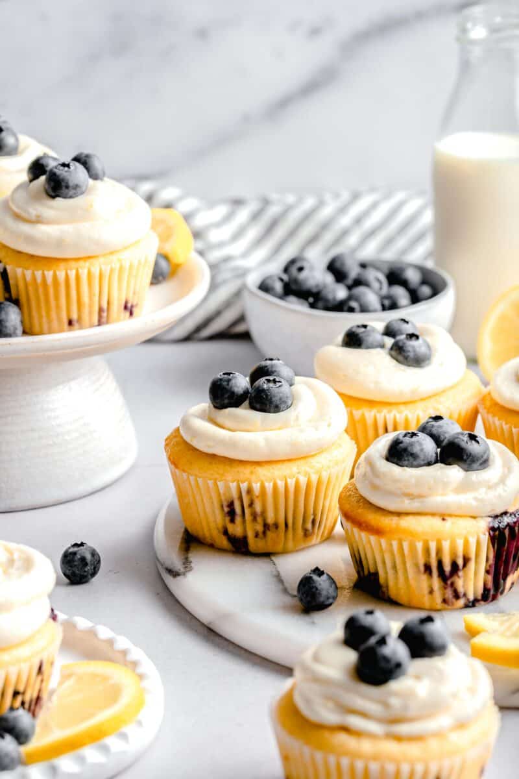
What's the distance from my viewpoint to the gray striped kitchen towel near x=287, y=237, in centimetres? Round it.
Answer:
97 centimetres
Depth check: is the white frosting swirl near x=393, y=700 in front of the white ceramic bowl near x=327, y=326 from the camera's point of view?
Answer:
Yes
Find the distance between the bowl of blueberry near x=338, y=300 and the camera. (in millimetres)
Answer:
837 millimetres
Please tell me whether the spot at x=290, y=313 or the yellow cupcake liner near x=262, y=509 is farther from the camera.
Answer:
The spot at x=290, y=313
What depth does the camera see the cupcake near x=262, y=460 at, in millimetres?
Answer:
675 millimetres
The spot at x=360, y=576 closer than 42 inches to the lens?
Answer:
Yes
